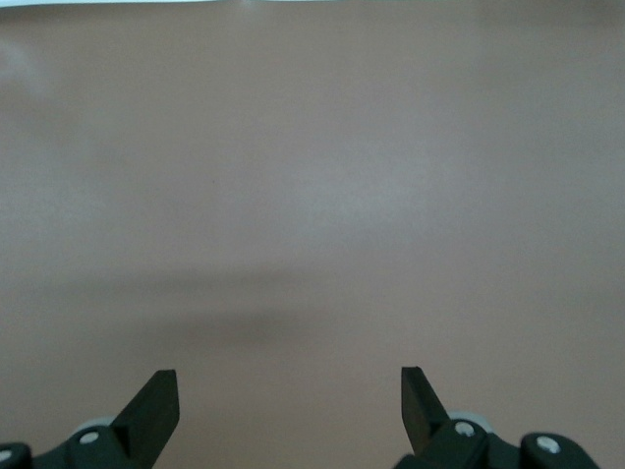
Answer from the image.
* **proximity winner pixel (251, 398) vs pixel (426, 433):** pixel (426, 433)
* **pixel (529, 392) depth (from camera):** 61.8 cm
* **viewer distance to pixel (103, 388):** 61.0 cm
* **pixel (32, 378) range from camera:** 60.7 cm
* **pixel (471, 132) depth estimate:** 60.7 cm
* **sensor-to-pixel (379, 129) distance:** 60.6 cm
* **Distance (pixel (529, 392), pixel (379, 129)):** 49.7 cm
